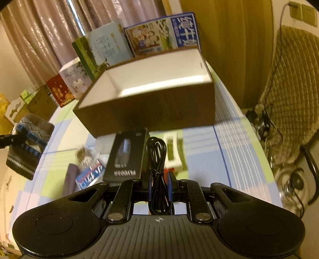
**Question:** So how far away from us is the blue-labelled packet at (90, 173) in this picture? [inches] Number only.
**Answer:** 11.8

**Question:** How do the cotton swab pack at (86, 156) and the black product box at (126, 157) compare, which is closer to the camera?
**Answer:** black product box

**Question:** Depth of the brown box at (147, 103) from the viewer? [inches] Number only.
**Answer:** 11.9

